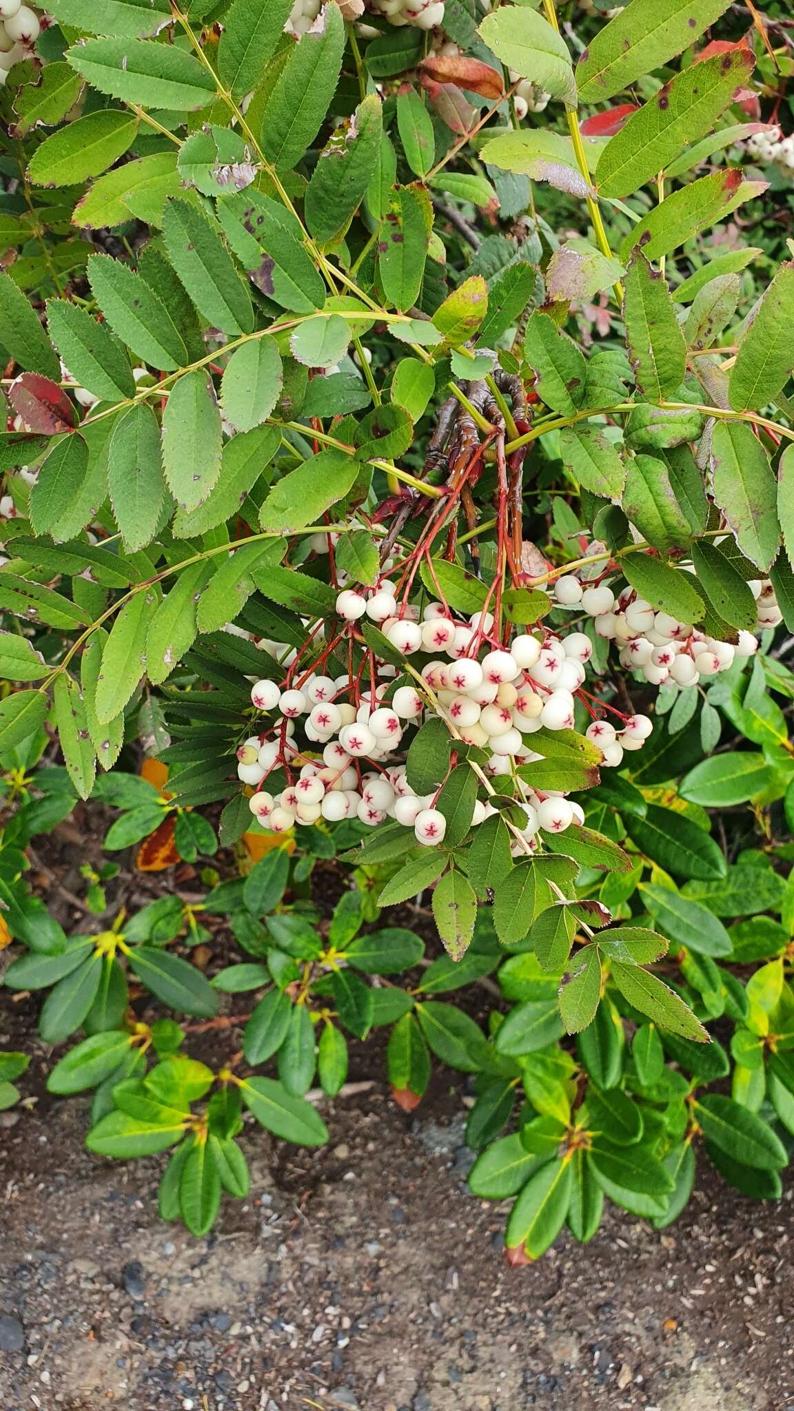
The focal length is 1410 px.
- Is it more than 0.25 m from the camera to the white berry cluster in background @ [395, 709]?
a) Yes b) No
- a
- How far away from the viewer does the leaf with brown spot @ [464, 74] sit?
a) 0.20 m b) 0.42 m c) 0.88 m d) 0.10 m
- b
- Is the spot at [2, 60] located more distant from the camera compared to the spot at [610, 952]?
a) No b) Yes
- b
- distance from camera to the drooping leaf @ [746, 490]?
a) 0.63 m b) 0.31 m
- b
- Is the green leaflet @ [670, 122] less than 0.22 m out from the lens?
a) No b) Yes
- a
